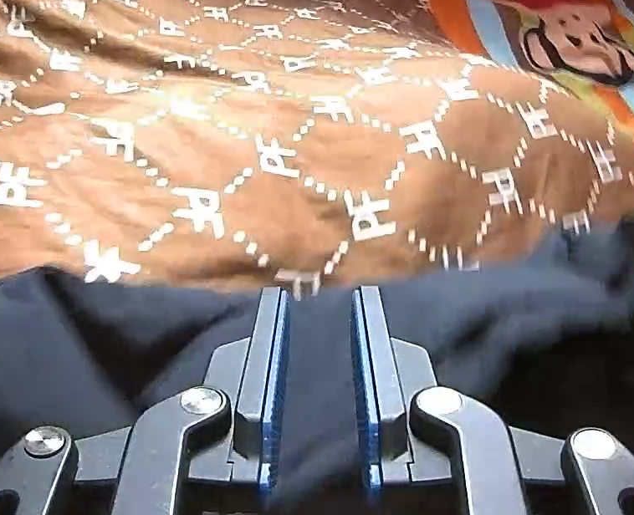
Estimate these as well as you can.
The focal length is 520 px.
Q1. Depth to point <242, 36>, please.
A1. 49.1 cm.

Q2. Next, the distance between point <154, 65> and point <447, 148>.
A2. 25.3 cm.

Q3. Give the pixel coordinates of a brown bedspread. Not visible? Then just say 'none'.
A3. <161, 106>

